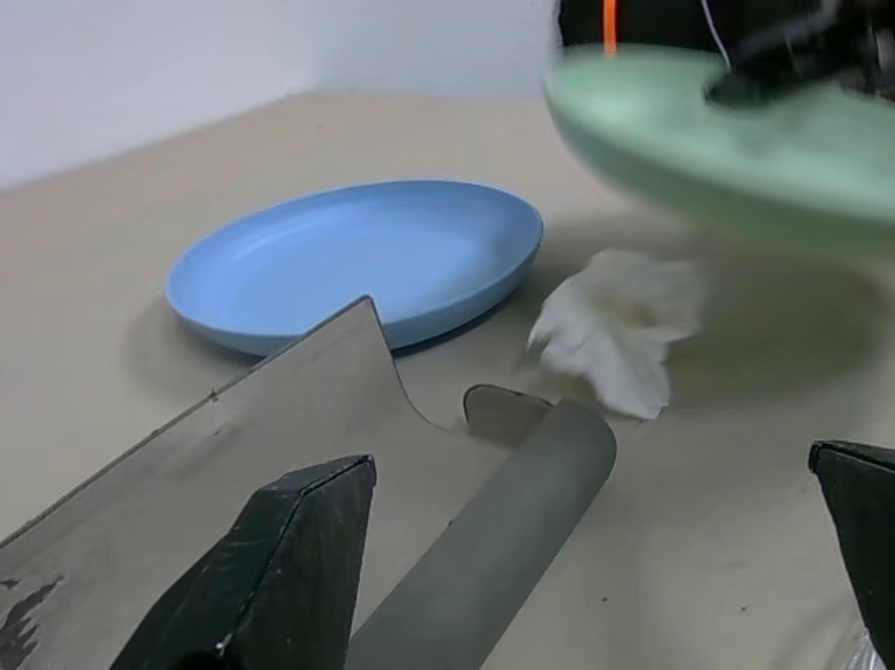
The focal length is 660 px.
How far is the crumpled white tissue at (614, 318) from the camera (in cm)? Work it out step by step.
Actual size ~ 5.2 cm
Edge pixels: (553, 293), (672, 342)
Size in pixels = sqrt((672 - 553)**2 + (342 - 293)**2) = 129 px
Distance = focal length * actual size / size in pixels = 660 * 5.2 / 129 = 26.6 cm
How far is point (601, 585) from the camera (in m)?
0.18
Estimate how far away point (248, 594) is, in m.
0.06
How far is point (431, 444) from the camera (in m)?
0.22
